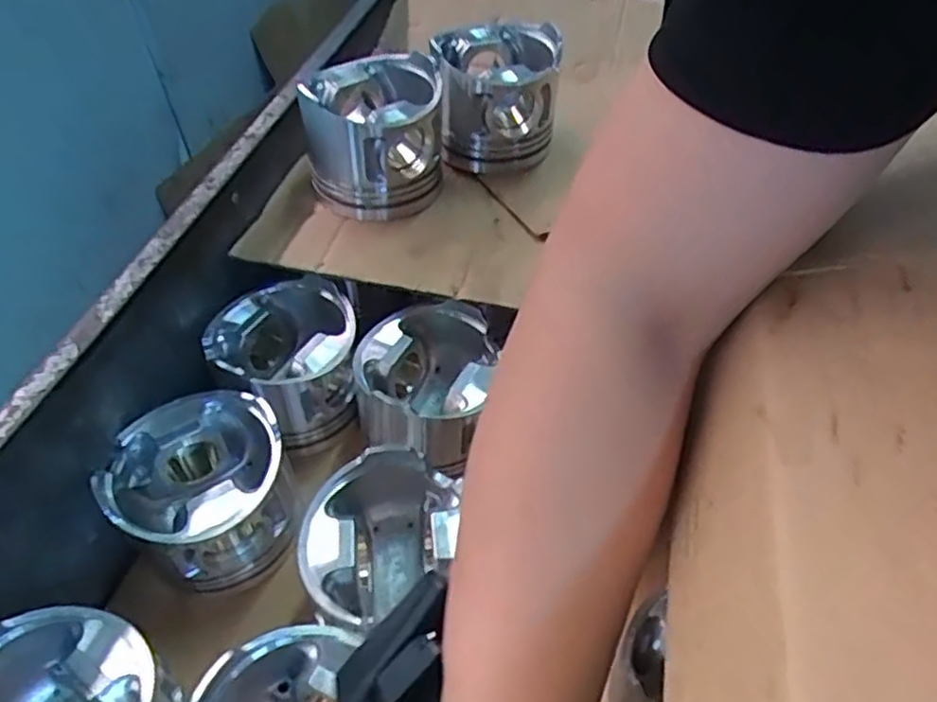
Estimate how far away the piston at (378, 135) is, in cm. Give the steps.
Endpoints: (369, 56), (369, 220)
Physical size ≈ 13.9 cm
Size in pixels = 220 - 56 = 164 px
Focal length ≈ 700 px
Distance = focal length * physical size / size in pixels = 700 * 13.9 / 164 = 59.3 cm
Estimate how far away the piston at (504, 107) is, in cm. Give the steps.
Endpoints: (495, 21), (495, 174)
Physical size ≈ 13.8 cm
Size in pixels = 174 - 21 = 153 px
Distance = focal length * physical size / size in pixels = 700 * 13.8 / 153 = 63.1 cm
